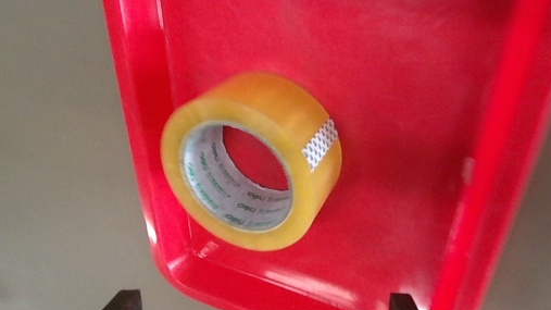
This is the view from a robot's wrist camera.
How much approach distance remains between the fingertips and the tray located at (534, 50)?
0.04 m

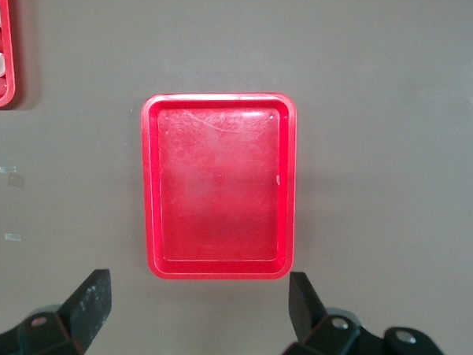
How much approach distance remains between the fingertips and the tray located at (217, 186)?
0.40 m

